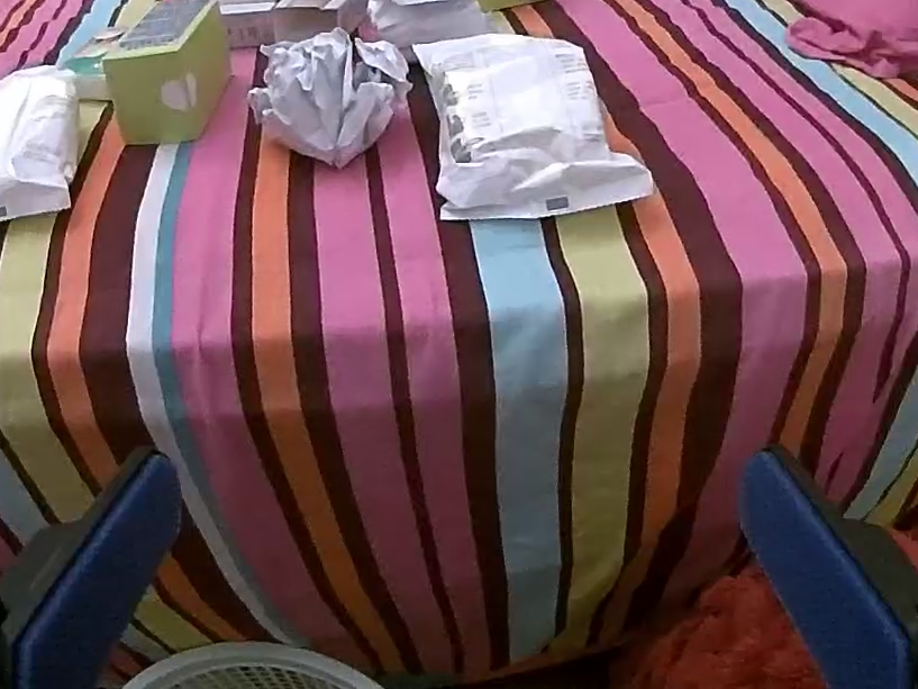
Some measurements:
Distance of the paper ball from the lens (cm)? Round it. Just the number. 31
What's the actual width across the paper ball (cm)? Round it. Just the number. 7
